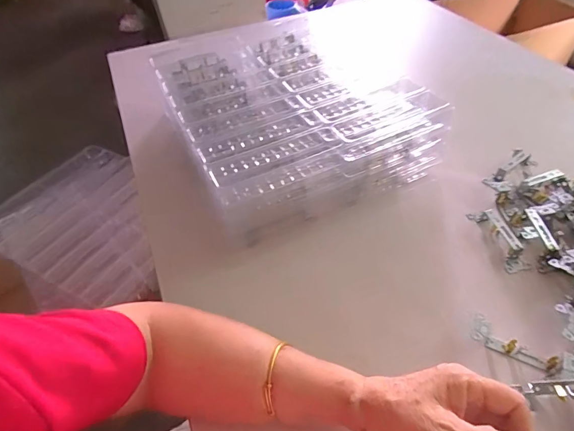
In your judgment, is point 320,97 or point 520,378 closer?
point 520,378

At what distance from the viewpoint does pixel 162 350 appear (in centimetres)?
33.1

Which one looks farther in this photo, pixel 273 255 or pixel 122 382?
pixel 273 255

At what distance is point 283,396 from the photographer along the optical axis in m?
0.315

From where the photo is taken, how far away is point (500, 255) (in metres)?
0.461

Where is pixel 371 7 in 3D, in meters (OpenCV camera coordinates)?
(0.268, -0.653, 1.150)

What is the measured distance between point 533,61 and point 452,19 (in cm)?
39.3

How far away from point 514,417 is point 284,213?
0.319m

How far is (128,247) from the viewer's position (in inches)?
30.52

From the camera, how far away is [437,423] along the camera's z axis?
0.834 ft

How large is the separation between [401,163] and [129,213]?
1.955ft

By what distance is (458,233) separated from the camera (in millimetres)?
489

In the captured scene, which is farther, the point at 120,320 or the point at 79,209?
the point at 79,209

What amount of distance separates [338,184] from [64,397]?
1.179 feet

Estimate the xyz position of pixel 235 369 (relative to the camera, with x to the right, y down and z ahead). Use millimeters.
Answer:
(-44, 134, 321)

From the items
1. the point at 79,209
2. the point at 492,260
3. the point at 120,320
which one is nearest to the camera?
the point at 120,320

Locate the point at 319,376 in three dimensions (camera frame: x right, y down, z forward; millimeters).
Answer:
(29, 139, 313)

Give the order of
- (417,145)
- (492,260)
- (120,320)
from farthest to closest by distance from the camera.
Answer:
1. (417,145)
2. (492,260)
3. (120,320)

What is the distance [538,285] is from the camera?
43.1 cm

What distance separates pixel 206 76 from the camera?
2.179 feet

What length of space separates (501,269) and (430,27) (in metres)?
0.942

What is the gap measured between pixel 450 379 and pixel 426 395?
0.95 inches

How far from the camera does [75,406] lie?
0.265m
